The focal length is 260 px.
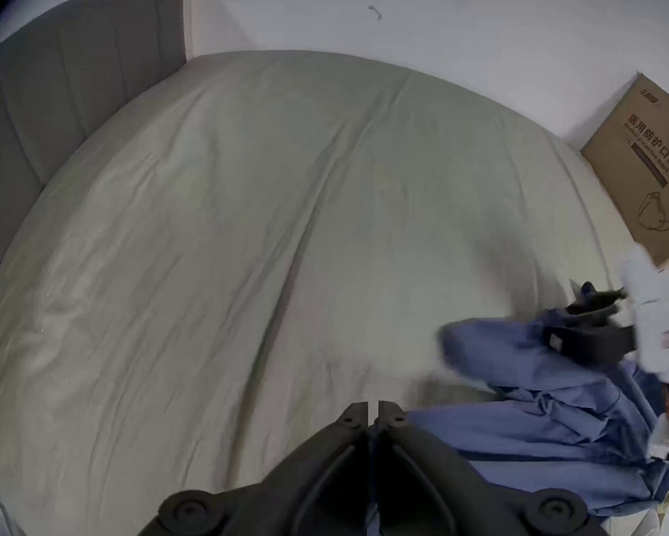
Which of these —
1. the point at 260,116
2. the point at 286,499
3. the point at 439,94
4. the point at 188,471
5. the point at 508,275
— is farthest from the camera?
the point at 439,94

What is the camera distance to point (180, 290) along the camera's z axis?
20.4cm

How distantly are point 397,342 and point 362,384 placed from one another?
0.149 feet

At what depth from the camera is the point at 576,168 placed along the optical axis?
20.91 inches

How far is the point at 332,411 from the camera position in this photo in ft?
0.55

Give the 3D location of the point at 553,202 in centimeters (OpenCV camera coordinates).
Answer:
(40.2, -13.7, 36.4)

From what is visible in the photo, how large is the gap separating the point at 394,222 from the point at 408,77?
0.59 m

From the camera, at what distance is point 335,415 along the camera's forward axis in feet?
0.54

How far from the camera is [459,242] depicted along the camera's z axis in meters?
0.27

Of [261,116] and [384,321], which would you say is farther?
[261,116]

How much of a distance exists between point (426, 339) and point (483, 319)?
6.7cm

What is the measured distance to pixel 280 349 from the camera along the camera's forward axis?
0.617 feet

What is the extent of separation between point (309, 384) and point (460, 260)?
0.634ft

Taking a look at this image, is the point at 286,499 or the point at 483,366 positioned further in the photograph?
the point at 483,366

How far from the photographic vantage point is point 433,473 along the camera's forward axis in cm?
5.1

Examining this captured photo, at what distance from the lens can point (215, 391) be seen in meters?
0.17

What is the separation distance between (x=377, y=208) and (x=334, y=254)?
7.8cm

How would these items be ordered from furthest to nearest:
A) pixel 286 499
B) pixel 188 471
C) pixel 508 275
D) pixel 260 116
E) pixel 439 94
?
pixel 439 94 → pixel 260 116 → pixel 508 275 → pixel 188 471 → pixel 286 499

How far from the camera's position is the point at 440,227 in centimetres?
27.4

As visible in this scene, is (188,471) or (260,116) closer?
(188,471)

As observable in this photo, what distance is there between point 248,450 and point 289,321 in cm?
10.2

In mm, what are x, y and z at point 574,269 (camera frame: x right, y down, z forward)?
(357, -9, 279)

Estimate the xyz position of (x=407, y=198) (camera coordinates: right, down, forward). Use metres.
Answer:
(0.083, -0.082, 0.291)
